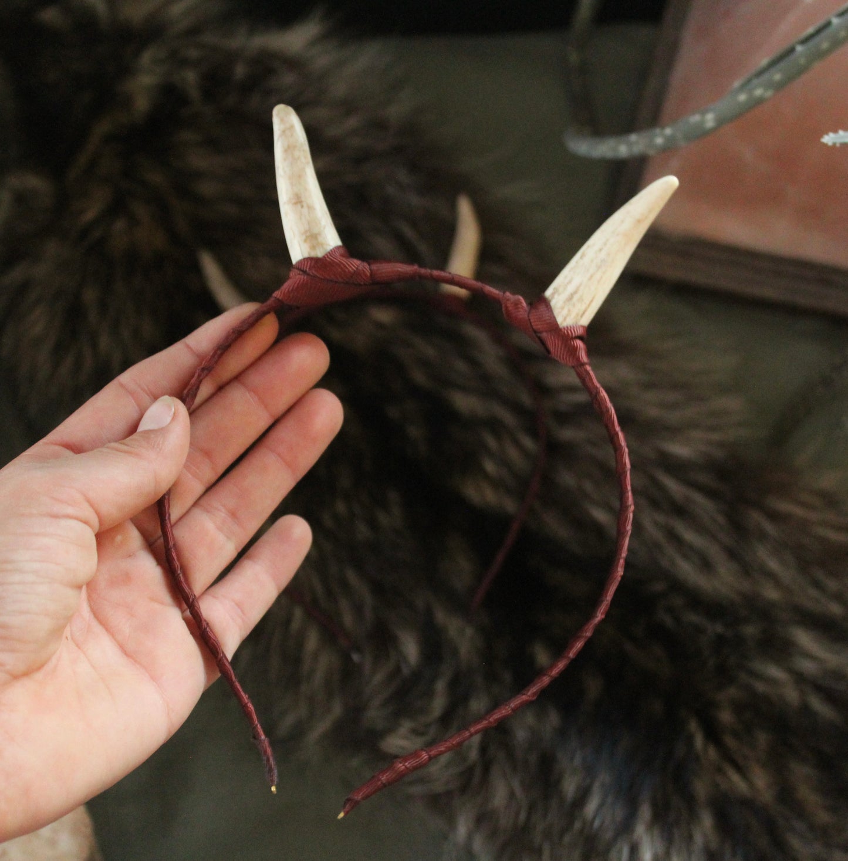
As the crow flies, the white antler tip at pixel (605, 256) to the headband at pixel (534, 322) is 29 millimeters.
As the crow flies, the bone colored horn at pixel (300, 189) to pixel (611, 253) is 98 millimeters.
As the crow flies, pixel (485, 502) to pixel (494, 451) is 20 millimeters.
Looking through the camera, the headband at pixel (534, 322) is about 356 millimeters away.
